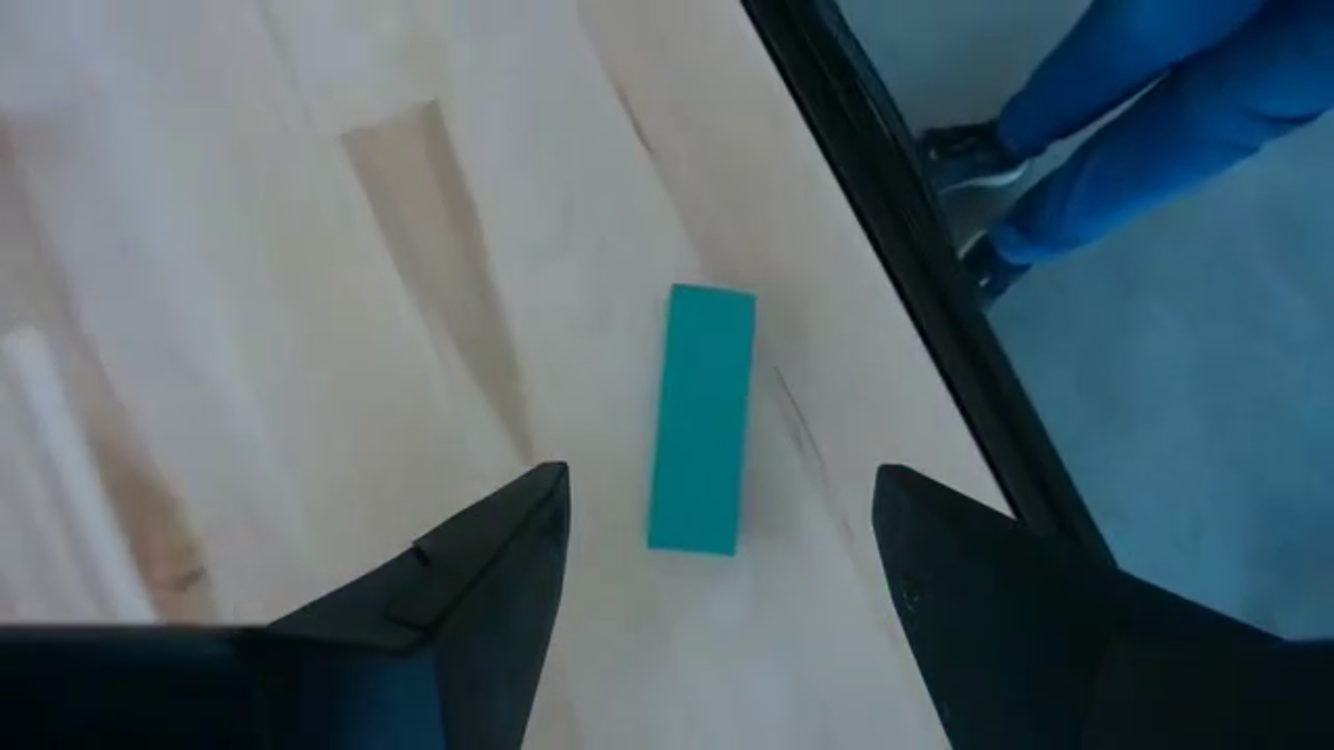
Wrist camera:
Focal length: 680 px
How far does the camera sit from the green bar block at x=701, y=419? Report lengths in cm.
Around 18.7 cm

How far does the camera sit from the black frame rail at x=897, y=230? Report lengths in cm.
Around 21.3 cm

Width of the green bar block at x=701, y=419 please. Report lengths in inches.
Around 1.0 in

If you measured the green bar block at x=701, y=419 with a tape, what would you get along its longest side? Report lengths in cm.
Around 7.4 cm

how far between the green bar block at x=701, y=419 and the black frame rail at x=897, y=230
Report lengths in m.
Around 0.090 m

